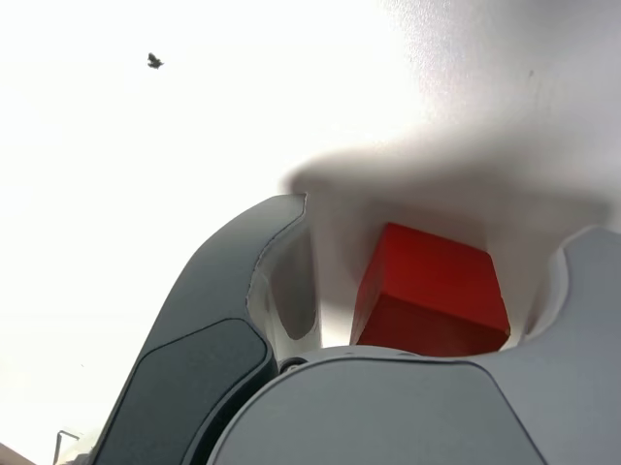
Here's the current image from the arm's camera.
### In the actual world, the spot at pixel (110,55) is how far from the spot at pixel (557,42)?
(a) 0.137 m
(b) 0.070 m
a

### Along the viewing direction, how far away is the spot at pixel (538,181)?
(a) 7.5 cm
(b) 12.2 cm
b

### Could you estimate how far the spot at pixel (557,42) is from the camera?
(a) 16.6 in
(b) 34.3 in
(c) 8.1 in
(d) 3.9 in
d

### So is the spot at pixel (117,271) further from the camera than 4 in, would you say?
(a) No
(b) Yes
b

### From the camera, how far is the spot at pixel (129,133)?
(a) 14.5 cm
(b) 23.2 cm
a

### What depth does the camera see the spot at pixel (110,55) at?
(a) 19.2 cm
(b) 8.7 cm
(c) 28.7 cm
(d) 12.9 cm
d

